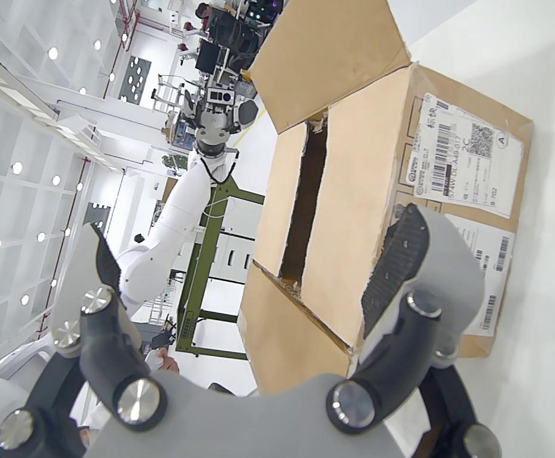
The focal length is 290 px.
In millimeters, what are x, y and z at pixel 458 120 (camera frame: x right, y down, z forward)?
(153, -91, 236)

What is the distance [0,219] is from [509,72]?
6930mm

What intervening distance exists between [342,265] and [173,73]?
22.399ft

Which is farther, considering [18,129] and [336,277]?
[18,129]

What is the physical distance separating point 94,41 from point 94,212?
3.864 m

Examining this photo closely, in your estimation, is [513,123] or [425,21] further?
[425,21]

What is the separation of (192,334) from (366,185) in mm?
1007

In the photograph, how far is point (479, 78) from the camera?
0.330 m

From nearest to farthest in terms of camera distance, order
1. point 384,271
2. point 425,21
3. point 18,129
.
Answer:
1. point 384,271
2. point 425,21
3. point 18,129

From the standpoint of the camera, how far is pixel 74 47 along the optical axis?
4.943m

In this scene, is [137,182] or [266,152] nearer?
[266,152]

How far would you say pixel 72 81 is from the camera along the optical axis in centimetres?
518.7

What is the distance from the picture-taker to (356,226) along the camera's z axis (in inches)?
10.09

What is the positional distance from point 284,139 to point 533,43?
1.042 ft

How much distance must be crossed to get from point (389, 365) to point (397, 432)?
385 mm

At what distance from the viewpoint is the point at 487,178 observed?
0.254 meters

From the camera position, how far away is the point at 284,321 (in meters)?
0.338

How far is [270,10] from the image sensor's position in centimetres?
372.9

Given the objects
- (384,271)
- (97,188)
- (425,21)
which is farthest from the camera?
(97,188)

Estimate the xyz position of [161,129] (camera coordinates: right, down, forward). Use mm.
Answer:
(-2532, -2117, 5734)

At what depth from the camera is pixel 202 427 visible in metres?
0.055

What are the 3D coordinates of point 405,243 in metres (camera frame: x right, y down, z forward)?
(0.039, 0.005, 0.091)

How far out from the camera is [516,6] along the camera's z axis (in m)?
0.291
